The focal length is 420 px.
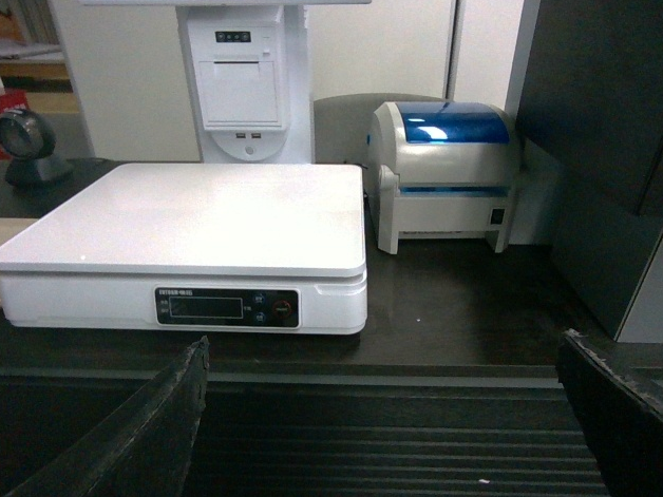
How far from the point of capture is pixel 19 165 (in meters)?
0.795

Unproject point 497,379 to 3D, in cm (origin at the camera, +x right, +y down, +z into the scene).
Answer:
(15.7, 12.4, 39.8)

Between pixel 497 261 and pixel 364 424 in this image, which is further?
pixel 497 261

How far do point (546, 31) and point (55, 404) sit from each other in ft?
2.063

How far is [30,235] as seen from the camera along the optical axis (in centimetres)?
43.3

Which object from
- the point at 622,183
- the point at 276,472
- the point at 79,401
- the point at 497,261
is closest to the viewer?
the point at 622,183

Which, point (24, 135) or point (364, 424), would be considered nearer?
point (364, 424)

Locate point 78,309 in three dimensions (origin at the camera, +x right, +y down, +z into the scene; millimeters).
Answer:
(-238, 58, 402)

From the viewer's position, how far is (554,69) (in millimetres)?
425

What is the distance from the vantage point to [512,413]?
16.53 inches

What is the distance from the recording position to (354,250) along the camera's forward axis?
40.6 cm

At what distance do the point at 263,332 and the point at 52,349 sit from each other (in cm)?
20.1

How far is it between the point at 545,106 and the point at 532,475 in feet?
1.310

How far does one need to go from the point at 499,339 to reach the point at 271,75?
0.454 metres

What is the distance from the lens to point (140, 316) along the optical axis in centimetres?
40.0

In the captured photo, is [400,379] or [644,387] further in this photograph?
[400,379]

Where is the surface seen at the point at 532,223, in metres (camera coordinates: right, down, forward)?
(0.264, -0.033, 0.555)

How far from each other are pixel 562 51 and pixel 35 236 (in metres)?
0.548

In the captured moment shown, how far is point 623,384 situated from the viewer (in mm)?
79

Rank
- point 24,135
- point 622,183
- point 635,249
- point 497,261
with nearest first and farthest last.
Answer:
point 622,183 → point 635,249 → point 497,261 → point 24,135

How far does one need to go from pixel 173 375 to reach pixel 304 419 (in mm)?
370

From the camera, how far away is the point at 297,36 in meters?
0.611

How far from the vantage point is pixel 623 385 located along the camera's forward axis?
0.079 metres
